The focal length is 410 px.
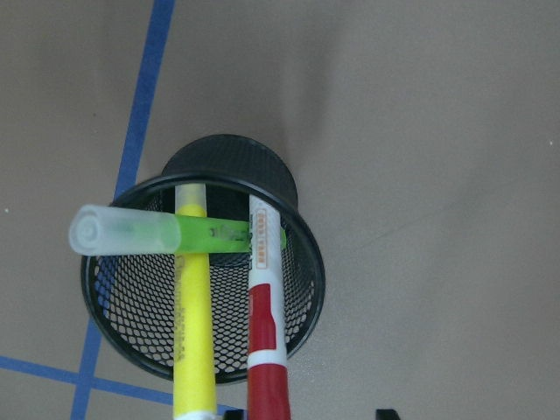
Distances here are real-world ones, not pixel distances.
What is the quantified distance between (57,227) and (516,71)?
0.273 meters

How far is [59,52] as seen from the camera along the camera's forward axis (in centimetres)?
20.7

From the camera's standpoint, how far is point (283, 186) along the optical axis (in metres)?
0.211

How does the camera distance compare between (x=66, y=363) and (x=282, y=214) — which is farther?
(x=66, y=363)

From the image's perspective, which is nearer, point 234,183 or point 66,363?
point 234,183

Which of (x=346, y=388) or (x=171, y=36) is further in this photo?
(x=346, y=388)

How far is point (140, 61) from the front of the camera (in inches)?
8.26

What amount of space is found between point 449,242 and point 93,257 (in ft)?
0.664

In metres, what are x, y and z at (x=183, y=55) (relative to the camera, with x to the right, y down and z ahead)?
(-0.050, -0.081, 0.210)

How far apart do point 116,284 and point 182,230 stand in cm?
4.5

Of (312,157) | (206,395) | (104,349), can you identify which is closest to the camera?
(206,395)

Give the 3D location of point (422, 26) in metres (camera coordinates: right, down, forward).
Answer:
(0.073, -0.095, 0.209)

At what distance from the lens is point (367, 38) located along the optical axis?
0.210 m

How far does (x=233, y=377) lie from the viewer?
165 millimetres

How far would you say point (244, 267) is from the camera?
0.244 metres

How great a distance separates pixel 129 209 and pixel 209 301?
0.159ft

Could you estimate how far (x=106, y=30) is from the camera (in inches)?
8.03

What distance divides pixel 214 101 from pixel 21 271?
159 millimetres

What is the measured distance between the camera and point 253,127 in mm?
223

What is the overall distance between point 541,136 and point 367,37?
11.6 cm

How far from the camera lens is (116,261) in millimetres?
170

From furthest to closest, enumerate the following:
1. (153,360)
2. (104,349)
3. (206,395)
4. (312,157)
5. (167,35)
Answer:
(104,349), (312,157), (167,35), (153,360), (206,395)

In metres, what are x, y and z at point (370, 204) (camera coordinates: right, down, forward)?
(0.054, -0.004, 0.241)
